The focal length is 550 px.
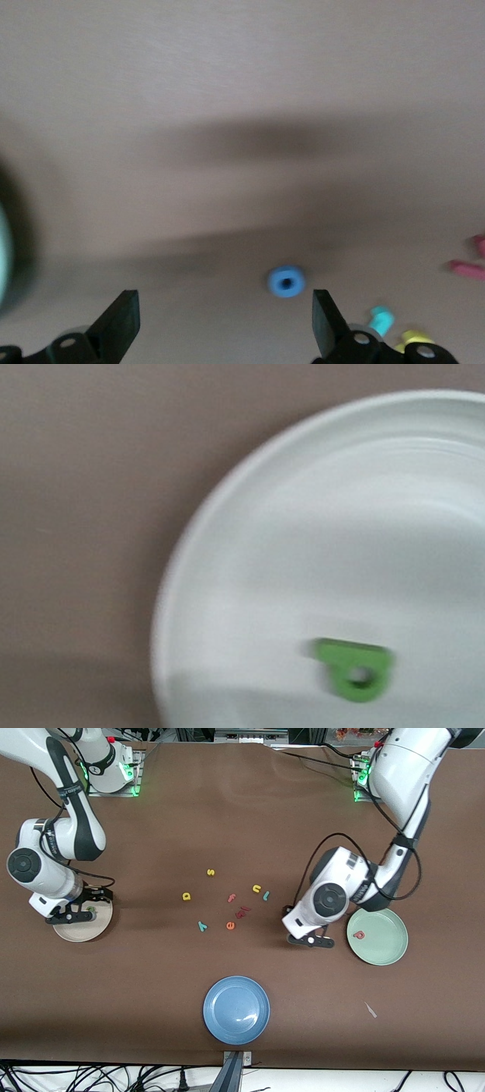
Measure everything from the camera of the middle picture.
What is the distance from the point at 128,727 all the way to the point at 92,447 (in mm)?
121

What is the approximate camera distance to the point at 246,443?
212 millimetres

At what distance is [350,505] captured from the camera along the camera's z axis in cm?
21.1

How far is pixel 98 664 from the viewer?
230mm

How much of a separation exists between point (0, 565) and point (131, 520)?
57 millimetres

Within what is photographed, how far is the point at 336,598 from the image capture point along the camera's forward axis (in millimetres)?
219

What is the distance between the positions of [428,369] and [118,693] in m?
0.181

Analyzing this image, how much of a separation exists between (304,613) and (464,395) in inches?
3.93

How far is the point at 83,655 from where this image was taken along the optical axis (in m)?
0.230

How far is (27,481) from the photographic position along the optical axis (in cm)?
21.4

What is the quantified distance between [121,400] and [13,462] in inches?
1.92

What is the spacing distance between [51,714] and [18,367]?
143 millimetres

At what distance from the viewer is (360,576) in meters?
0.218

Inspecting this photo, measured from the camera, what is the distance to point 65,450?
0.694 ft

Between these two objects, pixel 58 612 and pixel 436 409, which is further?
pixel 58 612

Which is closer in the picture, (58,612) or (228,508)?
(228,508)

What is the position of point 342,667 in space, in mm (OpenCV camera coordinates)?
(41, 50, 220)

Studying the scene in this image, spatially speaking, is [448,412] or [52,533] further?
[52,533]

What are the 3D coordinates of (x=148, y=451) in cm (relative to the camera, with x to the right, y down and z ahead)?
(-3.6, -3.6, 21.2)

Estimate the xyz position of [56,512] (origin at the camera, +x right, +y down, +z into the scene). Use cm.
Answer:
(-7.3, -1.3, 21.7)

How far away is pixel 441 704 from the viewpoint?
230mm
